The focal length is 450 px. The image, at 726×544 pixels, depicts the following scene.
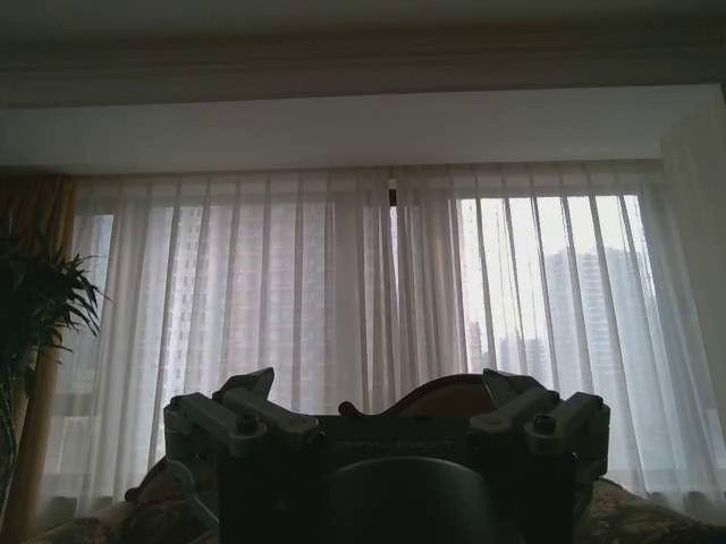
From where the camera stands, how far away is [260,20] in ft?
5.911

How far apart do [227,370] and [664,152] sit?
8.302 feet

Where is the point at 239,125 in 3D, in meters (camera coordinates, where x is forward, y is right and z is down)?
(2.103, -0.565, -0.717)

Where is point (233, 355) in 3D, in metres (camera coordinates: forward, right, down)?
(2.497, -0.707, 0.450)

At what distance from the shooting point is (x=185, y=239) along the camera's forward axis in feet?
8.815

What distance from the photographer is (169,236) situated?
8.870 ft

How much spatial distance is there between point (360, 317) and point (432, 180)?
97.3cm

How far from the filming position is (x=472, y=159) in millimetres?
2518

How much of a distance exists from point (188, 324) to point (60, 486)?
1.082 meters

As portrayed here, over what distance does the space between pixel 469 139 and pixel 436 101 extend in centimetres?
43.2

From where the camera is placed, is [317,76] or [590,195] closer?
[317,76]

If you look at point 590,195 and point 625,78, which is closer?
point 625,78

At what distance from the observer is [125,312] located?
2597 millimetres

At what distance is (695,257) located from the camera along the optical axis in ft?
6.530

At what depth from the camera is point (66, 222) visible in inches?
103.56

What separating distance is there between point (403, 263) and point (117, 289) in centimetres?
171.2

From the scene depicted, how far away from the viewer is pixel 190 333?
2.537 metres

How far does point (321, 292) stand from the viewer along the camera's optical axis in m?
2.575

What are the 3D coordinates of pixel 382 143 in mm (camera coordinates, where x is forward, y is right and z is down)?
(2328, 127, -695)

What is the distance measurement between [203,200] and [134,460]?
154.0 cm
